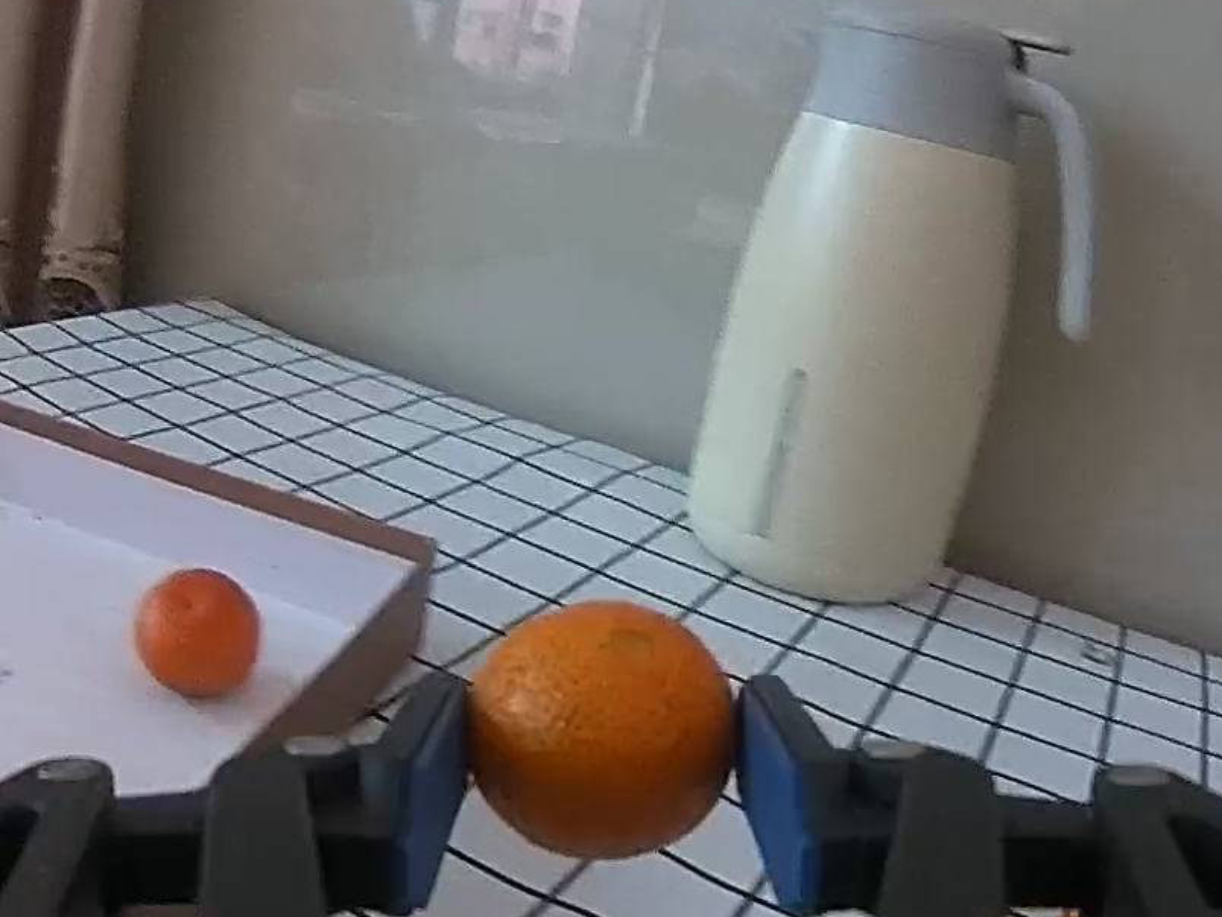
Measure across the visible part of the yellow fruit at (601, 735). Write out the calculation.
Actual span ≈ 3.2 cm
Edges: (601, 601), (601, 856)
Span in the image = 856 − 601 = 255 px
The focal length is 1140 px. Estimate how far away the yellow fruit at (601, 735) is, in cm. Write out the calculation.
Depth = focal length × actual span ÷ span in the image = 1140 × 3.2 ÷ 255 = 14.3 cm
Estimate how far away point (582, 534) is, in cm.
55.9
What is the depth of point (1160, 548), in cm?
56.0
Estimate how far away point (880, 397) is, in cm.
49.9
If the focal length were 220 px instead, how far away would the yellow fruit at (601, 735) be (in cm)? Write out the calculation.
Depth = focal length × actual span ÷ span in the image = 220 × 3.2 ÷ 255 = 2.8 cm
